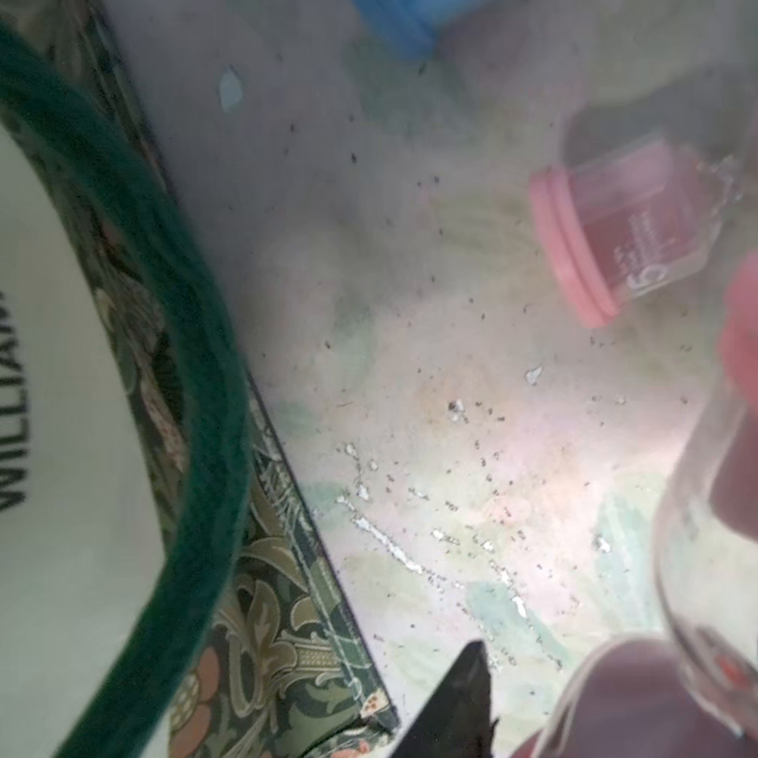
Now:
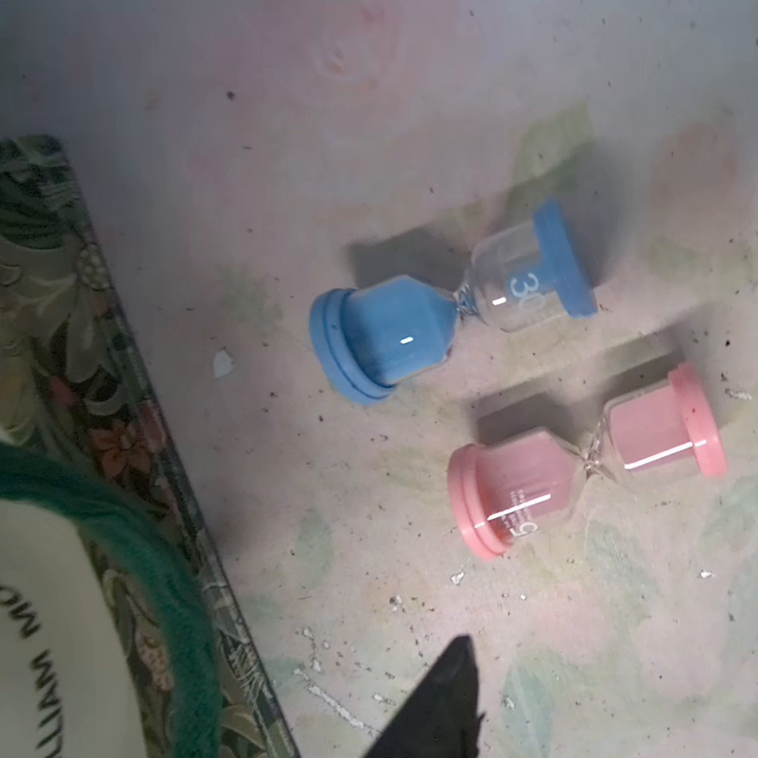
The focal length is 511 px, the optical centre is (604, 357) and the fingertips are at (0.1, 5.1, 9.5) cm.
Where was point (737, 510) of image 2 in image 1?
out of view
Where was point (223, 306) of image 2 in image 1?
[225, 7]
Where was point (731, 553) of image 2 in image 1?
out of view
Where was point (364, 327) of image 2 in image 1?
out of view
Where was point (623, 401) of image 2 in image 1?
out of view
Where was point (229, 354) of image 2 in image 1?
[238, 75]
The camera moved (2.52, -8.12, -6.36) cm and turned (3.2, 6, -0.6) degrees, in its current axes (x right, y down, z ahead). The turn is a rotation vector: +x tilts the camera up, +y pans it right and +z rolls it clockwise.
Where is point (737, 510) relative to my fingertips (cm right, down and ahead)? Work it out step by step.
Same point in image 1: out of view, so can't triangulate
Estimated depth ≈ 23.1 cm
Right of the camera ≈ 6.0 cm
Down from the camera ≈ 6.4 cm
Offset = (right, down, depth) - fingertips = (6.0, 6.4, 23.1) - (0.1, 5.1, 9.5) = (5.9, 1.3, 13.6) cm
Would the fingertips close on that exact spot? no
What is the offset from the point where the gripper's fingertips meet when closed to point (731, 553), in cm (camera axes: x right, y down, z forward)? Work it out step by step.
Same point in image 1: out of view, so can't triangulate
Estimated depth ≈ 23.3 cm
Right of the camera ≈ 5.8 cm
Down from the camera ≈ 8.3 cm
Offset = (right, down, depth) - fingertips = (5.8, 8.3, 23.3) - (0.1, 5.1, 9.5) = (5.7, 3.2, 13.8) cm
Would the fingertips close on that exact spot? no
